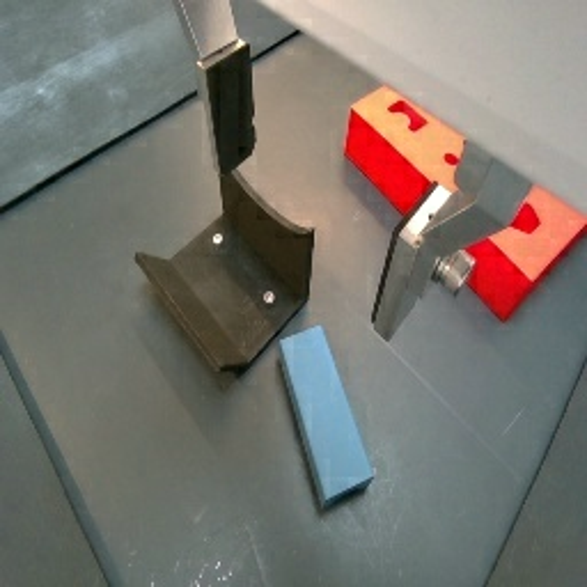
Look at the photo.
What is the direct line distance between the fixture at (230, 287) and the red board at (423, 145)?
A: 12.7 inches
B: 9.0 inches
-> B
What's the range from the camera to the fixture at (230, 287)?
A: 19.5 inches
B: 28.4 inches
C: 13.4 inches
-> C
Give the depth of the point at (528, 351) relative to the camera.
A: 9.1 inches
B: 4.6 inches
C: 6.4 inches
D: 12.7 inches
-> D
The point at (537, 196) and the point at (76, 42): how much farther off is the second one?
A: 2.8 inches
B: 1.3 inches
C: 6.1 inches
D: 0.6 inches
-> A
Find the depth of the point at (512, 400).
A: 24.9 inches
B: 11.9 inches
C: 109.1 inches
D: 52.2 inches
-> B
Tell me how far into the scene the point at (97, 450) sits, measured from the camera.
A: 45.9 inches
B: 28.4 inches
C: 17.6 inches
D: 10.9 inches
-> D
